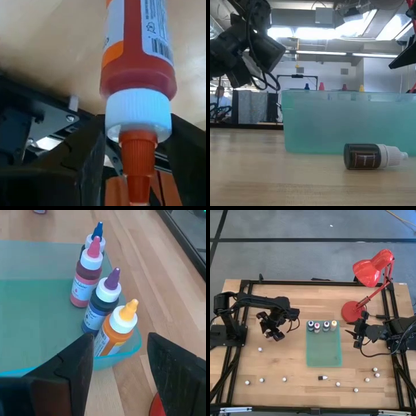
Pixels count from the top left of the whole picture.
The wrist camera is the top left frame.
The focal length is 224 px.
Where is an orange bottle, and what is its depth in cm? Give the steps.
Location: (135, 34)
Edges: (100, 87), (176, 87)
Apparent size = 176 - 100 = 76 px
Actual size ≈ 3.3 cm
Depth = focal length × actual size / apparent size = 224 × 3.3 / 76 = 9.7 cm
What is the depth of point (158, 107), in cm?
8.6
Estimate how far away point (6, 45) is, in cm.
17.9
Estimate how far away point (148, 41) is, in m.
0.10
